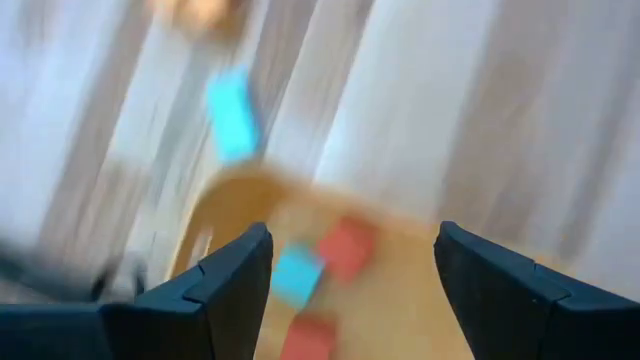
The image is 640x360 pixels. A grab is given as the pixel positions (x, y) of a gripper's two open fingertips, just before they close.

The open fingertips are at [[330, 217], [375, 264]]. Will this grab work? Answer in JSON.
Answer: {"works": true}

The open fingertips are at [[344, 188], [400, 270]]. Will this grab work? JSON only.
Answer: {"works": false, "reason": "slips"}

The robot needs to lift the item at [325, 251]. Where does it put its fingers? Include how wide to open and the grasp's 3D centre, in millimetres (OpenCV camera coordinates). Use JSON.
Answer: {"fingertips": [[312, 229], [387, 256]], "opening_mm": 58, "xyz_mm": [19, 44, 236]}

